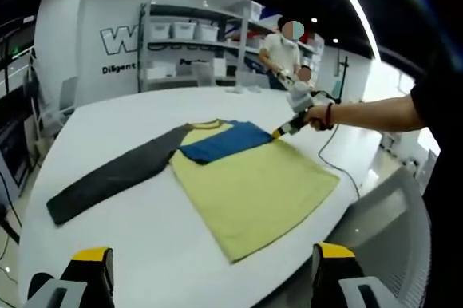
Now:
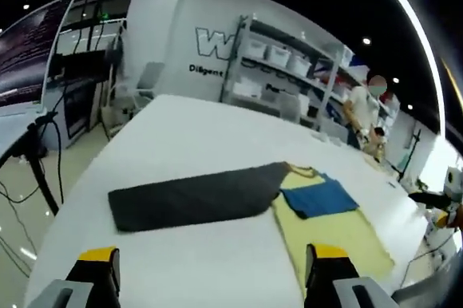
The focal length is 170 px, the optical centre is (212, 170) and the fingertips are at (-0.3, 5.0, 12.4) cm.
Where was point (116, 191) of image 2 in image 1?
[52, 199]
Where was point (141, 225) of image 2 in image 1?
[71, 214]
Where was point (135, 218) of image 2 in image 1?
[66, 211]
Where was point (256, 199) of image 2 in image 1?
[154, 163]
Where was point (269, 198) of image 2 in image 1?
[166, 158]
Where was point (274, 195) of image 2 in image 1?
[169, 154]
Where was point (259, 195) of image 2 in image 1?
[157, 158]
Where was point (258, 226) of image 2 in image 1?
[157, 183]
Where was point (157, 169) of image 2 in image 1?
[77, 170]
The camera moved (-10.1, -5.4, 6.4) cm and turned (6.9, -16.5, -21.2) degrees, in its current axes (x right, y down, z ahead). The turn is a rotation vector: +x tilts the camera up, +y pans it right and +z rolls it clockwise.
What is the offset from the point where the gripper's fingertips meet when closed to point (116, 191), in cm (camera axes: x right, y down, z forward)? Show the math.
Match in image 1: (52, 199)
Lens distortion: too large to triangulate
Estimated depth ≈ 25.3 cm
Right of the camera ≈ -16.1 cm
Down from the camera ≈ 3.6 cm
From the fingertips = (right, down, depth) - fingertips = (-16.1, 3.6, 25.3) - (-0.3, 5.0, 12.4) = (-15.8, -1.4, 12.9) cm
Between the fingers? no
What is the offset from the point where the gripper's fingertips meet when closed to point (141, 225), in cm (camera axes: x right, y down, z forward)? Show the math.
Match in image 1: (71, 214)
Lens distortion: too large to triangulate
Estimated depth ≈ 21.7 cm
Right of the camera ≈ -10.0 cm
Down from the camera ≈ 7.8 cm
From the fingertips = (right, down, depth) - fingertips = (-10.0, 7.8, 21.7) - (-0.3, 5.0, 12.4) = (-9.7, 2.8, 9.3) cm
Between the fingers? no
